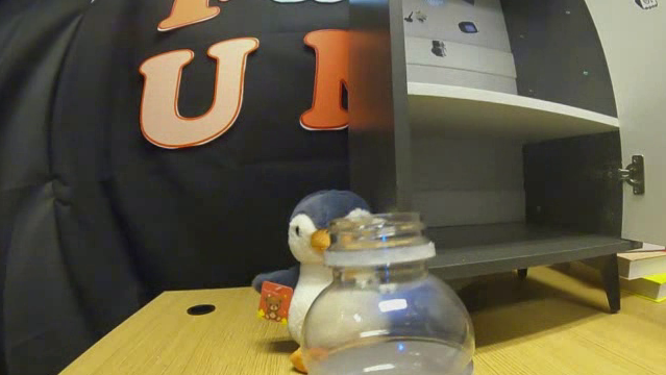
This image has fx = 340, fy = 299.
Query: How far is the plush penguin near (x=312, y=245) from me, looking through this camera? Use m.
Result: 0.381 m or so.
Query: How far is point (x=307, y=43) from me, looking through this camera? Use m.
Result: 0.771 m or so.
Query: How far is the cabinet near (x=478, y=104) from me, looking through this camera? Use m.
Result: 0.342 m or so.
